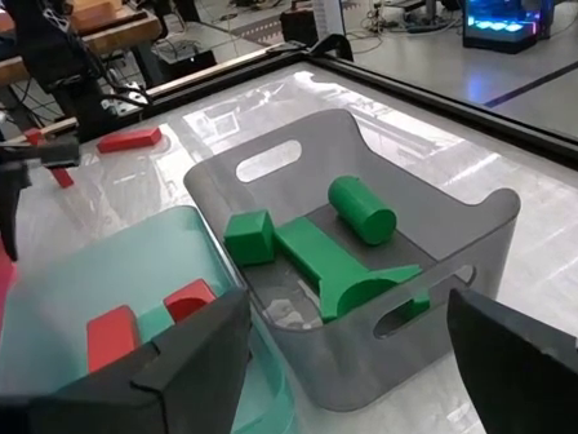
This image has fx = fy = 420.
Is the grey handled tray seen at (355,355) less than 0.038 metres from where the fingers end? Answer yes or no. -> no
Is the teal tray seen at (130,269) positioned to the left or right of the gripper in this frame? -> left
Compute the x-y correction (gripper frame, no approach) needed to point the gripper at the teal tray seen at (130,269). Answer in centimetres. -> 14.0 left; 7.3 down
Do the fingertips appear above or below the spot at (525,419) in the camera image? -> above
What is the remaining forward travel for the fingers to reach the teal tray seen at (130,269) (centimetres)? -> 17.0
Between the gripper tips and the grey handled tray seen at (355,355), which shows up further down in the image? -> the grey handled tray seen at (355,355)
